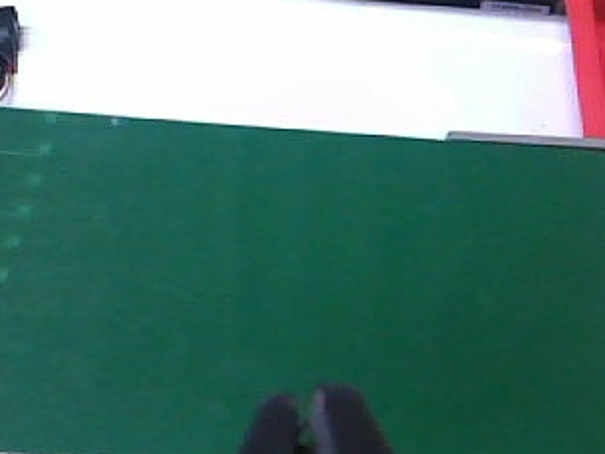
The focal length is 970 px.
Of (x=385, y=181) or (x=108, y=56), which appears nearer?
(x=385, y=181)

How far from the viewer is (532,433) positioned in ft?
1.012

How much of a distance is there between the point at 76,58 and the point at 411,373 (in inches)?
11.14

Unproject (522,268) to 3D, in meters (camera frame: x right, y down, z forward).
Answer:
(0.079, 0.015, 0.350)

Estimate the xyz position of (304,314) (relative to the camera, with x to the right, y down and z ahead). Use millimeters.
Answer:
(1, 30, 335)

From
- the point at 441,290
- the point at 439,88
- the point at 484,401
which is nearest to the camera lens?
the point at 484,401

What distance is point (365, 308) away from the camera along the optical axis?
33.7 centimetres

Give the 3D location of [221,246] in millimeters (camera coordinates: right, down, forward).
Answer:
(-29, 7, 352)

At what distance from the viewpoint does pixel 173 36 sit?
0.528m

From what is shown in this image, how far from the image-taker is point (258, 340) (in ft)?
1.077

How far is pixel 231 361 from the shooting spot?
323 millimetres

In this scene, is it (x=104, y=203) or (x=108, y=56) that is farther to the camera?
(x=108, y=56)

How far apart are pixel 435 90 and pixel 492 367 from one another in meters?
0.218

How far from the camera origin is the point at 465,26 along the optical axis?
0.540 m

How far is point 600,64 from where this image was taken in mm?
474

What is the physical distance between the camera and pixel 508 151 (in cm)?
38.3

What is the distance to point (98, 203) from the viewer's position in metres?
0.364

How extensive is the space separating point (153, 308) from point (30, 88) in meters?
0.211

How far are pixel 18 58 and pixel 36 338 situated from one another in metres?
0.233

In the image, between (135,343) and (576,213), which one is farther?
(576,213)

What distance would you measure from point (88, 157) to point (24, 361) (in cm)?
9.1

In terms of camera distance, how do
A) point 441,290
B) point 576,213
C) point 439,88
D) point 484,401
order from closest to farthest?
1. point 484,401
2. point 441,290
3. point 576,213
4. point 439,88

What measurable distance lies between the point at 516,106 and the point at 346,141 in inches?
5.89
